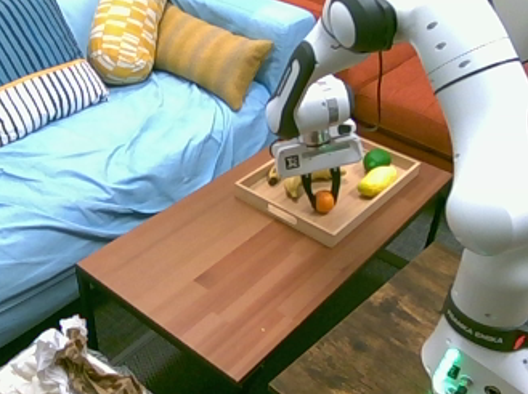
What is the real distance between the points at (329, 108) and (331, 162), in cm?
20.5
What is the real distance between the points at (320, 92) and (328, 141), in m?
0.18
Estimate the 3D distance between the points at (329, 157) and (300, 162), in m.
0.07
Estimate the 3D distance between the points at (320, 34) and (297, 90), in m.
0.12
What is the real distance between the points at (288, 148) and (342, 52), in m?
0.36
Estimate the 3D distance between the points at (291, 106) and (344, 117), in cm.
14.0
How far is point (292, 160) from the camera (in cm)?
142.3
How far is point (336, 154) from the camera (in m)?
1.43
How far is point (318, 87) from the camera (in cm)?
126.6
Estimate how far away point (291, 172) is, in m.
1.43
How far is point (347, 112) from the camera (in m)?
1.28
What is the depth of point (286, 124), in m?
1.24
